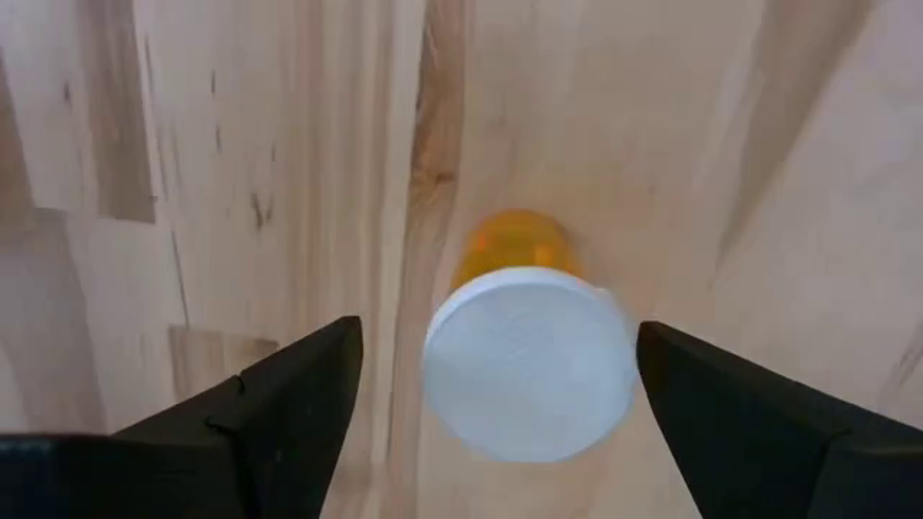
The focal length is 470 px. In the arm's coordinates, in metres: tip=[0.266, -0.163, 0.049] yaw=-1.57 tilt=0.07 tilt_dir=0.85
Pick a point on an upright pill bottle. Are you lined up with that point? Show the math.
Upright pill bottle: pixel (531, 353)
Spot straight below the gripper: (507, 345)
Error right in the picture ≈ 0.005 m
Error up in the picture ≈ 0.003 m
Picture right, in the arm's axes = (cos(yaw), sin(yaw)) = (cos(-1.57), sin(-1.57)) = (0.001, -1.000)
Picture up, in the arm's axes = (-sin(yaw), cos(yaw)) = (1.000, 0.001)
Move = error right × picture right + error up × picture up = 0.005 × (0.001, -1.000) + 0.003 × (1.000, 0.001) = (0.003, -0.005) m
New position = tip + move = (0.266, -0.163) + (0.003, -0.005) = (0.269, -0.168) m
Length of the move = √(0.003² + (-0.005)²) = 0.006 m
Lined up (within 0.02 m)? 0.006 < 0.02, so yes
